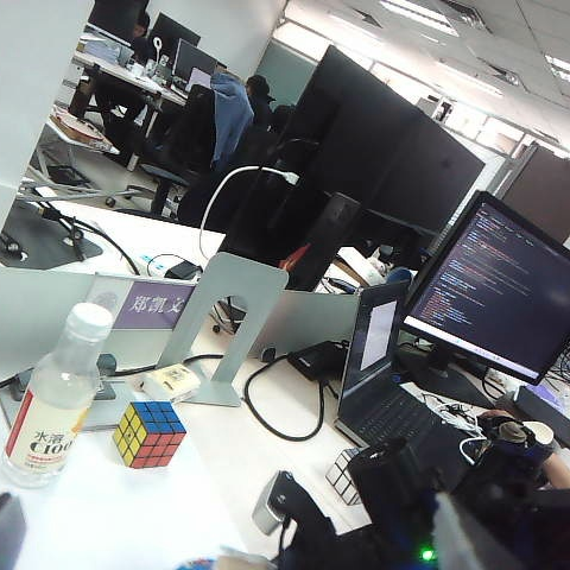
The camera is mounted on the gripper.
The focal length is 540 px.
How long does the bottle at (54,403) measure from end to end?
207 millimetres
